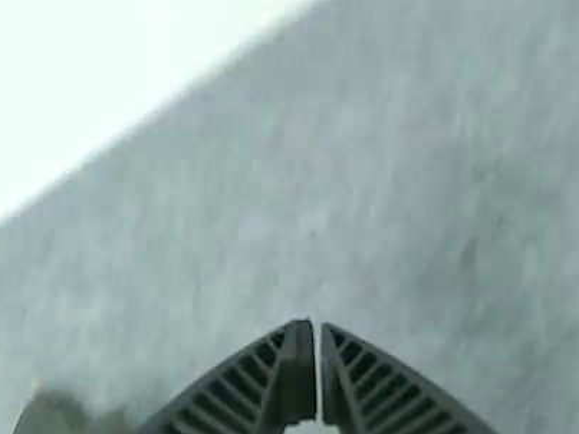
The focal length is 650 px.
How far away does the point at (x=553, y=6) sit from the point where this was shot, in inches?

15.8 inches.

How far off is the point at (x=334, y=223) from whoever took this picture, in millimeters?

383 millimeters.

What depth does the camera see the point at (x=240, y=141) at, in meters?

0.437 meters.

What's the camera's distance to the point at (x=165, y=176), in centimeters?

44.6 centimeters.

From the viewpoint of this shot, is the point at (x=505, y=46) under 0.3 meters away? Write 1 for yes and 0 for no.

0

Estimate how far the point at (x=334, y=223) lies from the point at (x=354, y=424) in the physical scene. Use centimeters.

28.5 centimeters.

